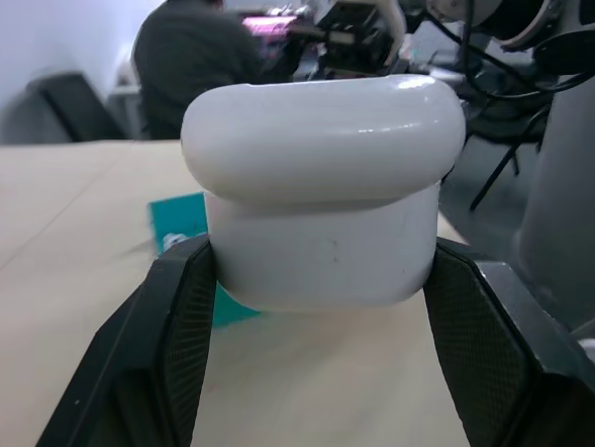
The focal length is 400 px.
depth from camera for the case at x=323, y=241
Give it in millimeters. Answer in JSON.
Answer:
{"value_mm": 83}
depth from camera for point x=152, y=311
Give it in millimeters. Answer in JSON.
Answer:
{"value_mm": 65}
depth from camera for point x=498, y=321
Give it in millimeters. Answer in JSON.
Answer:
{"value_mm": 64}
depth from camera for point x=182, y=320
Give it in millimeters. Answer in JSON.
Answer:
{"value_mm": 68}
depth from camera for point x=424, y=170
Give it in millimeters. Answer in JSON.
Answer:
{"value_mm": 74}
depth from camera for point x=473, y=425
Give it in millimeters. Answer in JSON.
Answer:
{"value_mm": 71}
